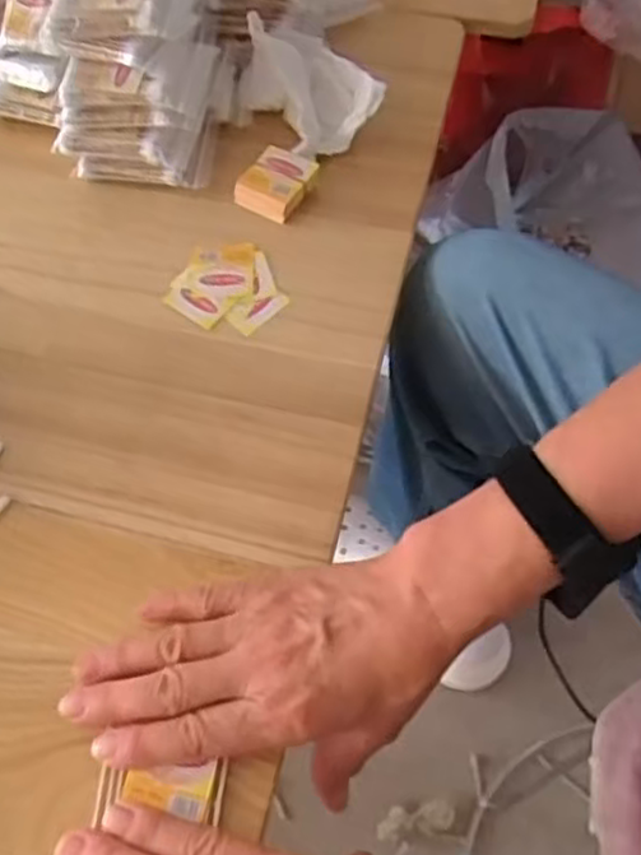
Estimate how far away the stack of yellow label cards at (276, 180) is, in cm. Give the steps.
Edges: (297, 150), (262, 218)
Physical span ≈ 5.2 cm
Span in the image = sqrt((297 - 262)^2 + (218 - 150)^2) = 76 px
Focal length ≈ 860 px
Depth = focal length * physical span / span in the image = 860 * 5.2 / 76 = 58.8 cm
